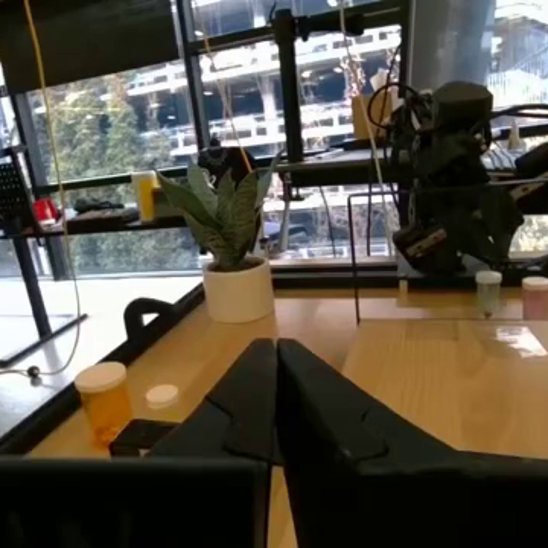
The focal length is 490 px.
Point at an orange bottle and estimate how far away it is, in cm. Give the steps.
Pixel: (107, 399)
Edges: (96, 364), (118, 433)
Apparent size = √((118 - 96)² + (433 - 364)²) = 72 px
Physical size ≈ 6.7 cm
Distance = focal length · physical size / apparent size = 490 · 6.7 / 72 = 45.6 cm
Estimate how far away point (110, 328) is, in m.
2.801
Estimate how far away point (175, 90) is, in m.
2.997
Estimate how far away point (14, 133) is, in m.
3.315
